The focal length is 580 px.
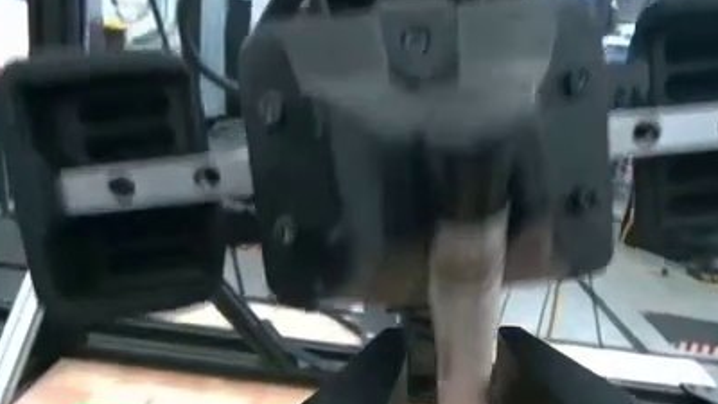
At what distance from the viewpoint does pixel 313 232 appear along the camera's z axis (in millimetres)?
122

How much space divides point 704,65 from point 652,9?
22 millimetres

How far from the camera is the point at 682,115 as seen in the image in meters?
0.133

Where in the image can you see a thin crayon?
(460, 343)

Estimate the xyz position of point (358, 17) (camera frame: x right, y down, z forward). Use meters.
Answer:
(0.000, -0.037, 0.120)

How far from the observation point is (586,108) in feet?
0.385

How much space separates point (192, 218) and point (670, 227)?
12.1 cm

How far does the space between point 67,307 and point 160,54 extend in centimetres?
6.3

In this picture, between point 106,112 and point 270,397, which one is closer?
point 106,112

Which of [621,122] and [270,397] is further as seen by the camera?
[270,397]

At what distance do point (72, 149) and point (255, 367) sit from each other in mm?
477

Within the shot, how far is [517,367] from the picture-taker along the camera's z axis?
0.291 feet

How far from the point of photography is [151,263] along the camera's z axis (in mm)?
149

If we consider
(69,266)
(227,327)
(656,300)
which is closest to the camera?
(69,266)

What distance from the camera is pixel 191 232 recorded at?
0.492 ft

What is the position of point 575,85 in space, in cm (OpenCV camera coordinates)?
(4.4, -2.4, 11.7)

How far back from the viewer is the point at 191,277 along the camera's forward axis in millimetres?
148

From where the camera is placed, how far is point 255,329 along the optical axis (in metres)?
0.574
